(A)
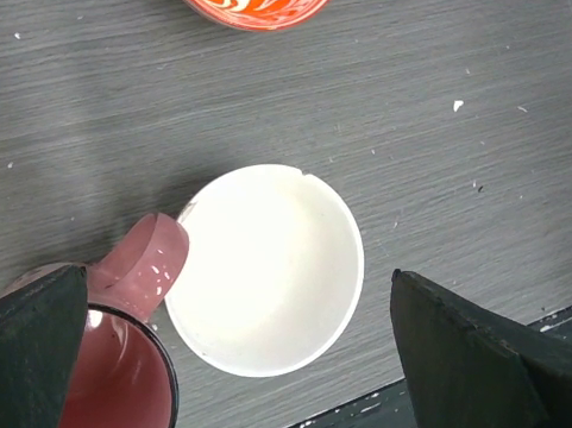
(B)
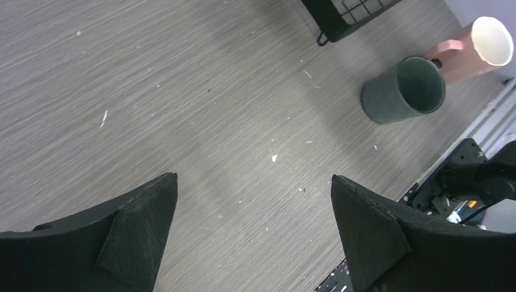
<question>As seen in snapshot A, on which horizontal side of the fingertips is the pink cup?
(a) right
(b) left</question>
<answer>b</answer>
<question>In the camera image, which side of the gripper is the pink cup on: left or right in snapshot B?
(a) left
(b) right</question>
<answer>b</answer>
